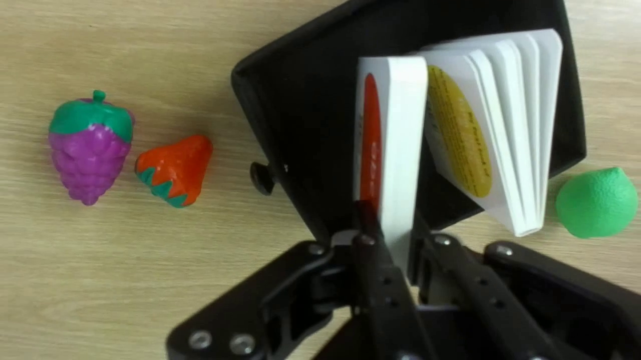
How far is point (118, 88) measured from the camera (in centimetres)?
24.8

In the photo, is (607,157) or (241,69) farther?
(607,157)

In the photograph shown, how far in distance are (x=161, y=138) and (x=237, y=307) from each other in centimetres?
20.3

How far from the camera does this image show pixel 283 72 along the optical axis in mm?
248

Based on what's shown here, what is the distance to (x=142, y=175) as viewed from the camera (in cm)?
23.0

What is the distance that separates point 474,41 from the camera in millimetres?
178

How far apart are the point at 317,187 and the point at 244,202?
2.30 inches

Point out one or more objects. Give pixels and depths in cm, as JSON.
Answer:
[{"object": "tray", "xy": [314, 120], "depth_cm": 26.3}, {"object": "toy strawberry", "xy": [175, 170], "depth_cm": 23.1}, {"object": "green toy fruit", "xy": [596, 202], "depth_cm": 26.7}]

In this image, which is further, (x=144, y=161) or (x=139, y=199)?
(x=139, y=199)

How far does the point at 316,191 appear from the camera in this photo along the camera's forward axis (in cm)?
28.2

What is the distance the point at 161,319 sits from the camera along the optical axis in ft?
1.05

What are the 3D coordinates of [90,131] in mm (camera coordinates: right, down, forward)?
(-134, -29, 214)

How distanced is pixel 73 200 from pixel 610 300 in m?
0.32

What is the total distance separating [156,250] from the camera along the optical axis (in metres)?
0.30

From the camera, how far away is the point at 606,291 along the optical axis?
0.10 metres

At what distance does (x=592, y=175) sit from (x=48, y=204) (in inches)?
15.97

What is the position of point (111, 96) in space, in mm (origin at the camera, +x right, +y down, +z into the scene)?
(-141, -58, 249)

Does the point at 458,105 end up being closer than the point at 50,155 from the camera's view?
Yes
